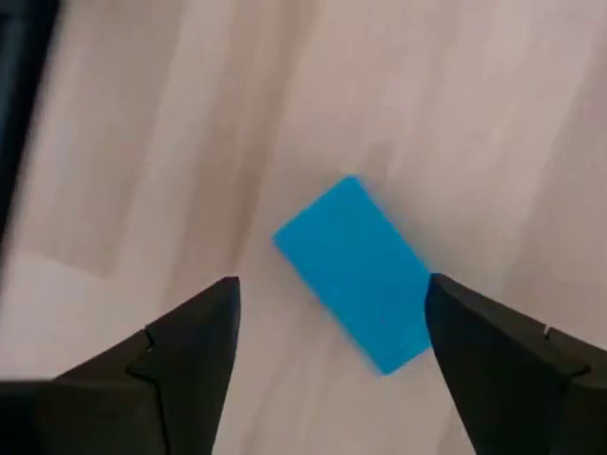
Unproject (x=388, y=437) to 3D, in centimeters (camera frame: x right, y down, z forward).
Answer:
(3.2, 8.0, 15.6)

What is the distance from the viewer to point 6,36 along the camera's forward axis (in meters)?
0.152

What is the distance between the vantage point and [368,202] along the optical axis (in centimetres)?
13.6

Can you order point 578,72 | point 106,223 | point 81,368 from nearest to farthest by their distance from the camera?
point 81,368
point 578,72
point 106,223

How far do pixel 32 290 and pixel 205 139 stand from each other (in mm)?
95

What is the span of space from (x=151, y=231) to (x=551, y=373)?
0.137m

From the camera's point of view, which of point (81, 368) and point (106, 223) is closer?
point (81, 368)

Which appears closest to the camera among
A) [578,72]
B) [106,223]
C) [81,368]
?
[81,368]

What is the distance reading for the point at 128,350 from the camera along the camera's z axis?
0.066m

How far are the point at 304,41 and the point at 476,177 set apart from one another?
7.7cm

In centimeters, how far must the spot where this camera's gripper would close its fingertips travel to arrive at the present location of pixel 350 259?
3.0

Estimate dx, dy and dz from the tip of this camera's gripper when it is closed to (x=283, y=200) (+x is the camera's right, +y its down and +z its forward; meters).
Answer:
(-0.016, -0.028, 0.041)

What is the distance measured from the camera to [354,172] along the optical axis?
14.7 cm

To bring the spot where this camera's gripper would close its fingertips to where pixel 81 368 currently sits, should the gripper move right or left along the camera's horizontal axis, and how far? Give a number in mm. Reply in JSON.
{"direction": "left", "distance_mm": 43}

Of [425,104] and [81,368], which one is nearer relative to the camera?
[81,368]

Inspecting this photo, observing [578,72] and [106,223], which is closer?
[578,72]

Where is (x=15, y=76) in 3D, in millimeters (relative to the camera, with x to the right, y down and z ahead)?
(-110, -58, 153)

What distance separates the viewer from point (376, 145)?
0.146 metres

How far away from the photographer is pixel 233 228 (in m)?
0.154

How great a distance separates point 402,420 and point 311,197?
9.0 centimetres

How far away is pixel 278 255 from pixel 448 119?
7.7cm

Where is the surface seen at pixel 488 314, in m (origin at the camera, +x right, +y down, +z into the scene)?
(0.036, 0.017, 0.081)

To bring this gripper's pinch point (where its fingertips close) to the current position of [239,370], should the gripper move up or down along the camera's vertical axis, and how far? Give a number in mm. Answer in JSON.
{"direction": "down", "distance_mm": 38}

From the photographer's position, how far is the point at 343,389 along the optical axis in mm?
155

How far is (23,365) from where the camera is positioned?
0.168 m

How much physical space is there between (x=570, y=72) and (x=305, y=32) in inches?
3.58

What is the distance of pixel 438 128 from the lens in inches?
5.63
